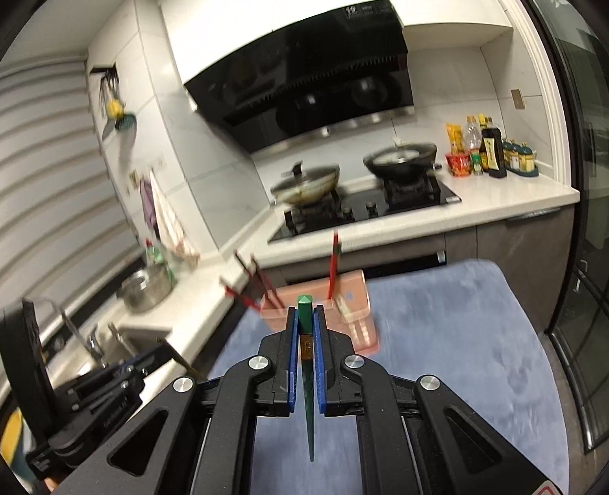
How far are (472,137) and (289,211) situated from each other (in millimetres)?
985

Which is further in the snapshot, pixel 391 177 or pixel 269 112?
pixel 269 112

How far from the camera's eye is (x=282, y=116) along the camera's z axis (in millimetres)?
1033

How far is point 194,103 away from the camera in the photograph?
872 mm

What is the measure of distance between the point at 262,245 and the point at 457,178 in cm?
92.5

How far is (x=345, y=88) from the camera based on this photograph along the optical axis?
898 millimetres

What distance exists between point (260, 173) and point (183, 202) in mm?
591

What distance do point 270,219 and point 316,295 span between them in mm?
911

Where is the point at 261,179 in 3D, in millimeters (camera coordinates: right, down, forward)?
(-249, -396, 1367)

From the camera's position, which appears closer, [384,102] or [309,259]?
[309,259]

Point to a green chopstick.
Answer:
(310, 408)

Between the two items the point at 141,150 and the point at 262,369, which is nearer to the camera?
the point at 262,369

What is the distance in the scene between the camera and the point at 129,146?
0.800 metres

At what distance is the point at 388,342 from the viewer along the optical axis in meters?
0.421

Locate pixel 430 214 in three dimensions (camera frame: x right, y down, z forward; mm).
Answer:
(406, -110, 708)

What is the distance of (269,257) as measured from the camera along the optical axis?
87.1 centimetres

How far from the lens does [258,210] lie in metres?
1.281

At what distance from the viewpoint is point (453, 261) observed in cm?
72.0
